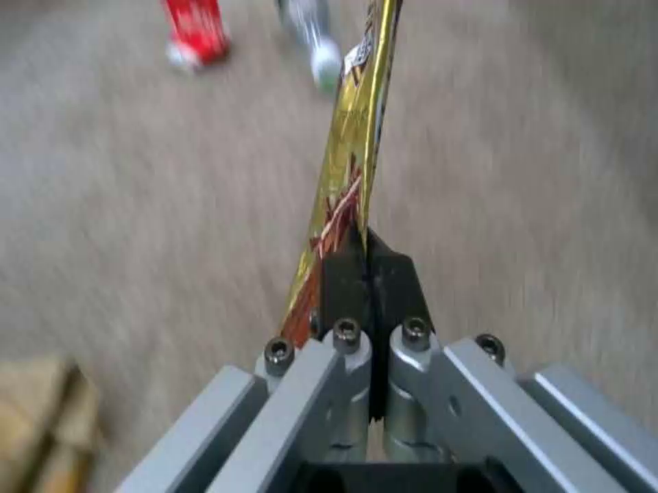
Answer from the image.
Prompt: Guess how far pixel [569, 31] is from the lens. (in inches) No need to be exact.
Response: 14 in

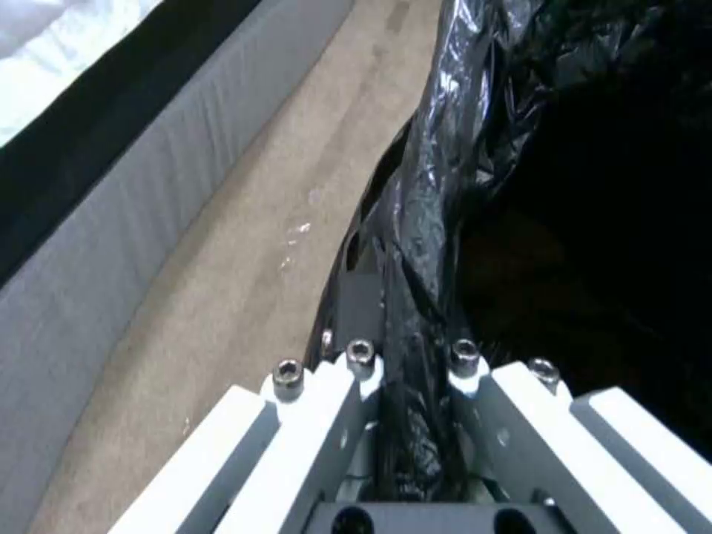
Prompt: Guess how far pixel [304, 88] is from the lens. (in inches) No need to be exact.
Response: 36 in

